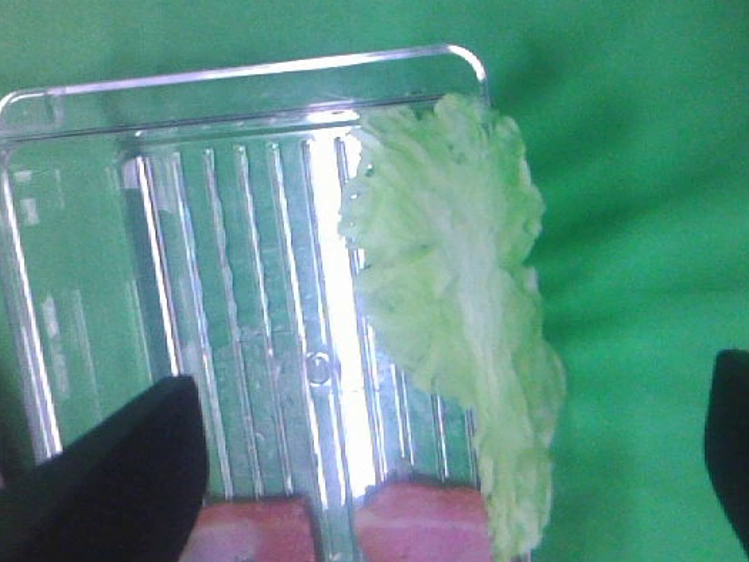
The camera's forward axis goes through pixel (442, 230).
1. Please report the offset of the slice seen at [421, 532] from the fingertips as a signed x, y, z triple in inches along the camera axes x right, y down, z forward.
[-0.3, 2.7, 4.5]
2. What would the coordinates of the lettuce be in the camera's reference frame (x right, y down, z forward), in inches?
[0.0, -0.2, 7.1]
